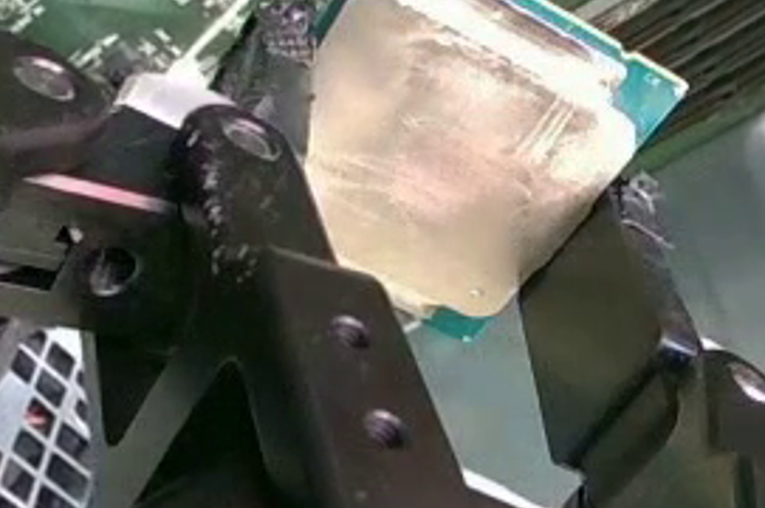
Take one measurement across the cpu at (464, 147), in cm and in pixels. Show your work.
Real size ≈ 4.2 cm
Endpoints: (314, 58), (584, 218)
Apparent size = sqrt((584 - 314)^2 + (218 - 58)^2) = 314 px
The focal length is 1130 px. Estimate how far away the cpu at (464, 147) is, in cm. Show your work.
Depth = focal length * real size / apparent size = 1130 * 4.2 / 314 = 15.1 cm
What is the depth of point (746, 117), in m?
0.315
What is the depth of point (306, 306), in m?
0.087
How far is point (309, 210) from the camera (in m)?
0.106
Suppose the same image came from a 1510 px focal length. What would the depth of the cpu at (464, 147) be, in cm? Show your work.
Depth = focal length * real size / apparent size = 1510 * 4.2 / 314 = 20.2 cm
